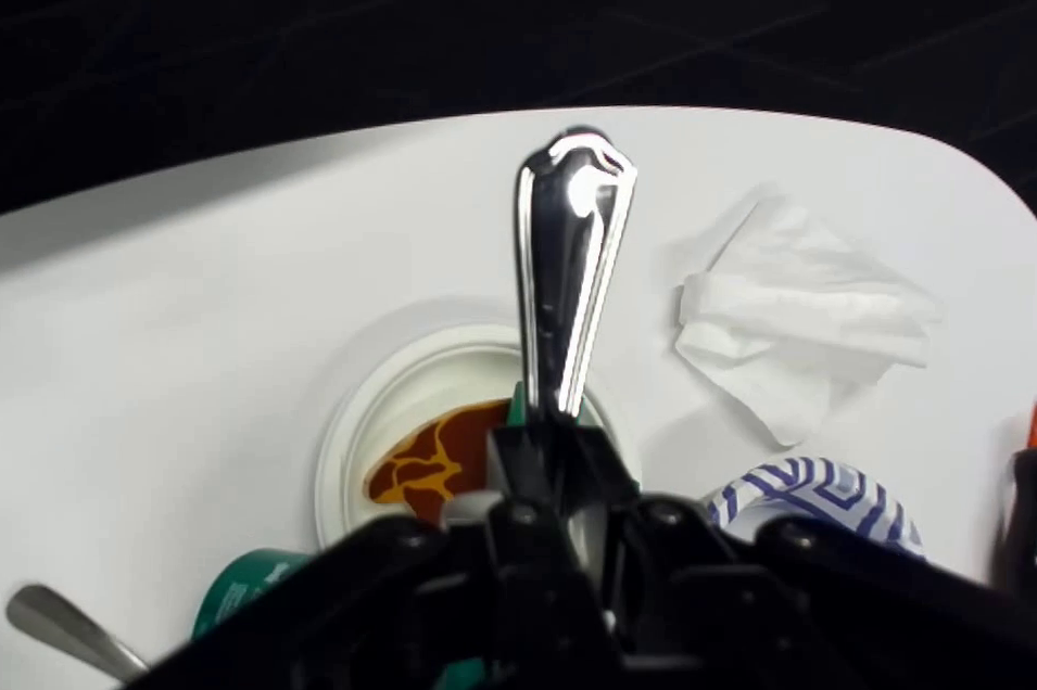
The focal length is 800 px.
Operator: I'd like the distance from the camera to the spoon @ (74, 631). I need it in meters. Just the number.
Robot: 0.316
Operator: Please work out how wide the fork @ (577, 256) is. I need it in meters. Just the number.
Robot: 0.019
Operator: how long the fork @ (577, 256) is (meters)? Just the number.
Robot: 0.053
Operator: Checking: how far is the desk @ (133, 359) from my camera right now (meters)? Just the number.
Robot: 0.330
Operator: Say the depth of the fork @ (577, 256). I need it in meters. Just the number.
Robot: 0.157
